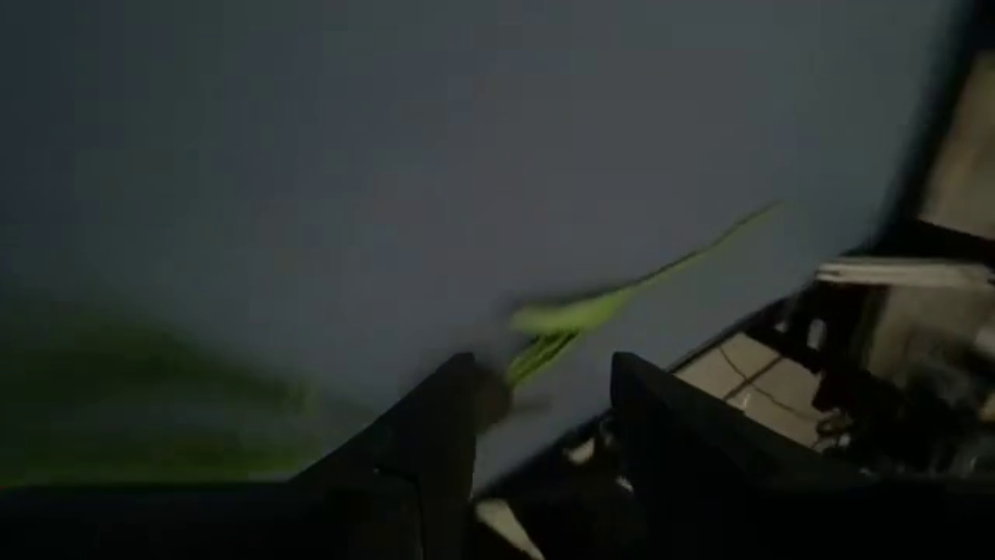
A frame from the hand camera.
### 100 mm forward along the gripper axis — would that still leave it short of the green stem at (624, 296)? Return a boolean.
True

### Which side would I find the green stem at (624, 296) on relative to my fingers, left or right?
Easy: right.

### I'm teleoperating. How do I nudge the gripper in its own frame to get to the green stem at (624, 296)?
Move the gripper 69 mm to the right, 64 mm down and 210 mm forward.

